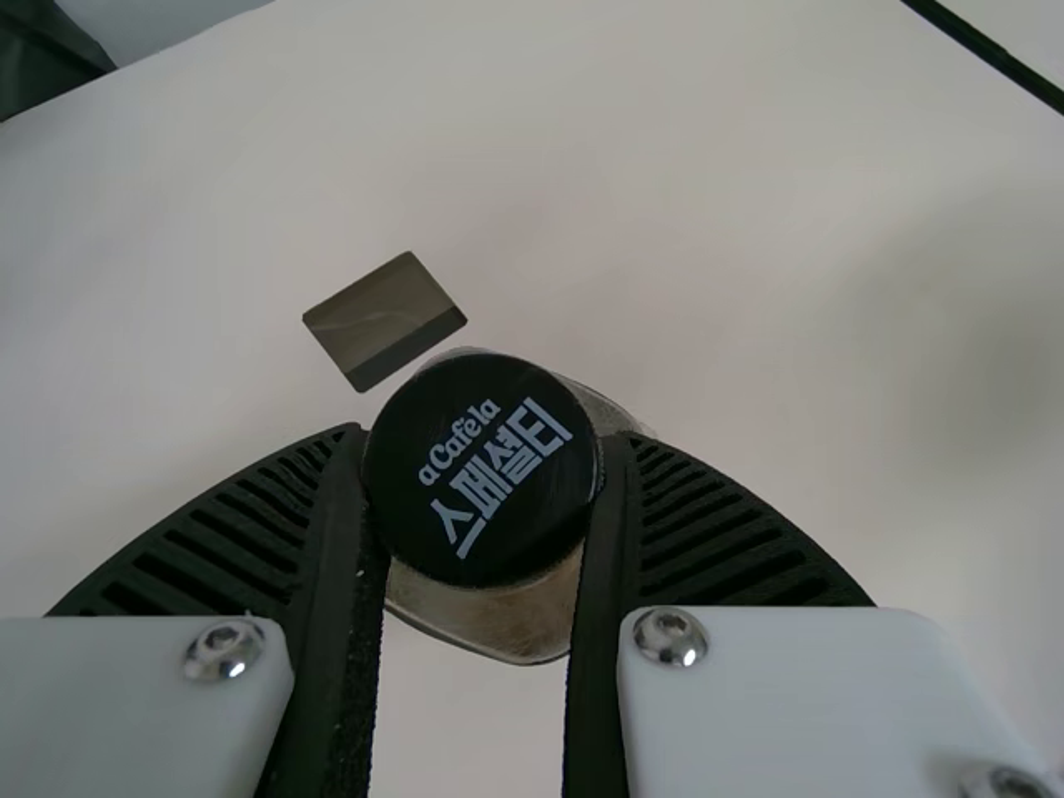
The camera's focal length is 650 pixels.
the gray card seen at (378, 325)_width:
60mm
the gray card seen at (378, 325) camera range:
304mm
